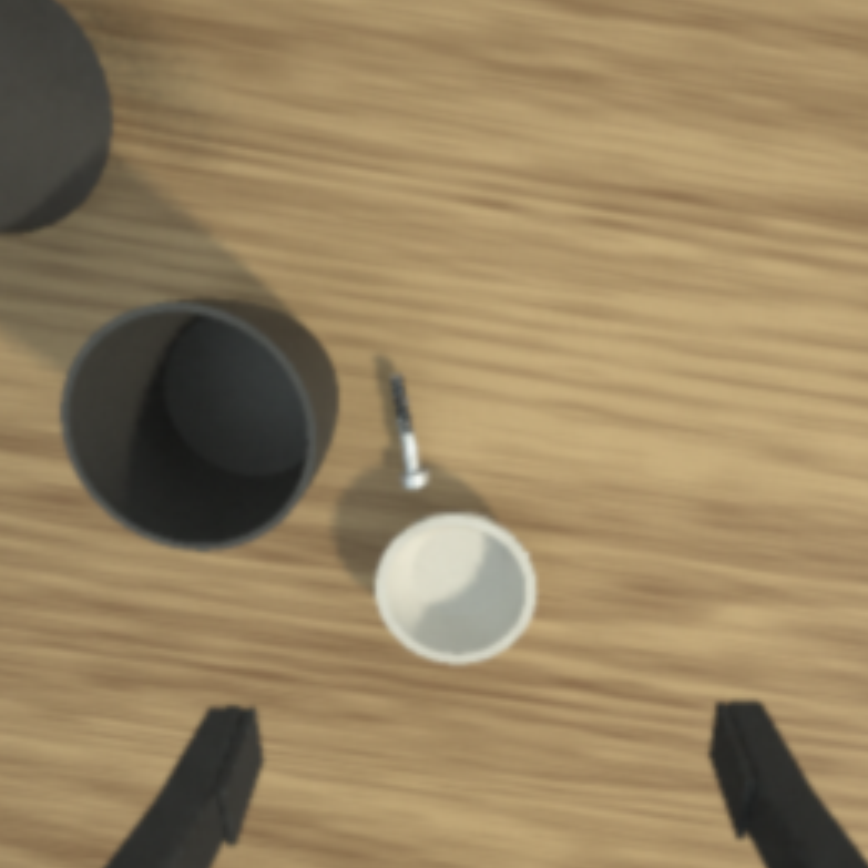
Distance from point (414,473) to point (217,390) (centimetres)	6.7 cm
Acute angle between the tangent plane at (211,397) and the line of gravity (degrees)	90 degrees
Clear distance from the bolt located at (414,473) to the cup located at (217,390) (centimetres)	1.6 cm
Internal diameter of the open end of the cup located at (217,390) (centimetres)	6.2 cm
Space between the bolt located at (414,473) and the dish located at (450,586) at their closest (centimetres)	1.0 cm
